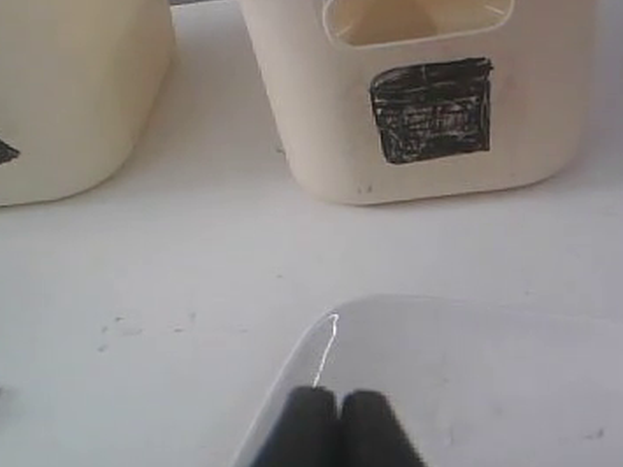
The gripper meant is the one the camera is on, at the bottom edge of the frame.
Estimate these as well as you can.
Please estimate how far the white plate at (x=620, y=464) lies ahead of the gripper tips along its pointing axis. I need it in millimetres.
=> 160 mm
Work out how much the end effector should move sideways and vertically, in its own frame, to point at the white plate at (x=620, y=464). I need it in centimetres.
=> right: 10.5 cm / down: 12.1 cm
